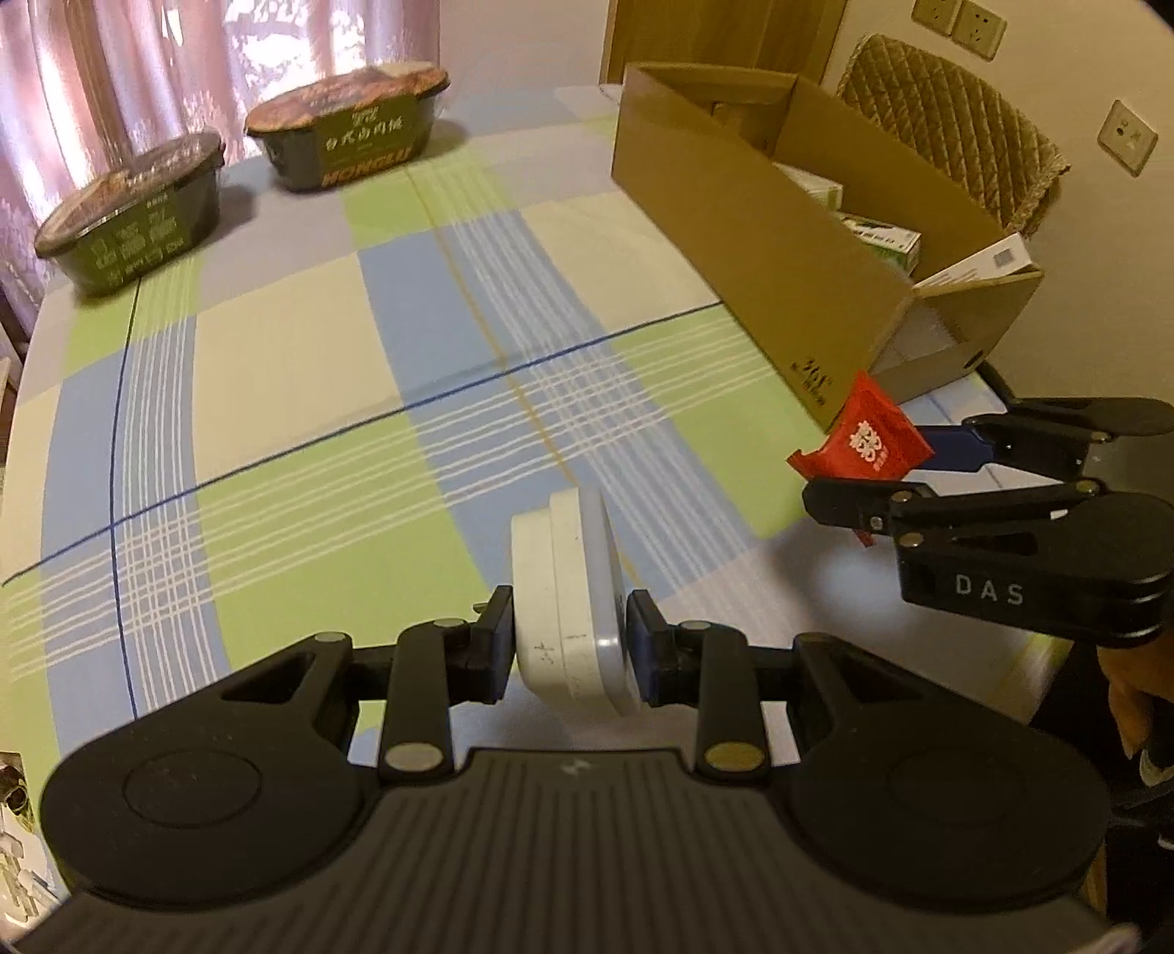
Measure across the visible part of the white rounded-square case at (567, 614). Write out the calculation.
Physical span: about 5.8 cm
Edge pixels: (550, 495), (582, 709)
Span in the image = sqrt((582 - 550)^2 + (709 - 495)^2) = 216 px
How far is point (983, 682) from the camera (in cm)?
25.3
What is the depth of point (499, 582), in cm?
27.1
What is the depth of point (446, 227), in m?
0.422
